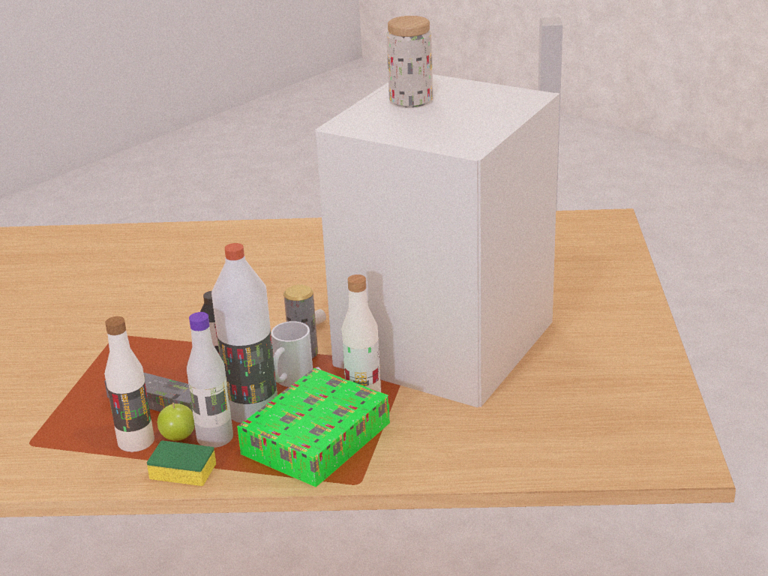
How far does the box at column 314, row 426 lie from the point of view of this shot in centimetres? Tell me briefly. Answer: Around 191 centimeters.
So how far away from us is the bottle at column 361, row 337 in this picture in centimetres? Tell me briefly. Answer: It's 199 centimeters away.
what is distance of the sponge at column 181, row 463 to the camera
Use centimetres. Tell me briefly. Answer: The depth is 188 centimeters.
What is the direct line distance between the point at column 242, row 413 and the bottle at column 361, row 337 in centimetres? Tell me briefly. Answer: Approximately 24 centimeters.
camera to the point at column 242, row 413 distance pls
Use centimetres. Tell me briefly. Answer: Close to 202 centimeters.
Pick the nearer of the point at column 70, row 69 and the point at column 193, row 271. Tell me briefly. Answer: The point at column 193, row 271.
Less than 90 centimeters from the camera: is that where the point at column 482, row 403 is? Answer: nope
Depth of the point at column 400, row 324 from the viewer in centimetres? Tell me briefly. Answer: Looks like 204 centimeters.
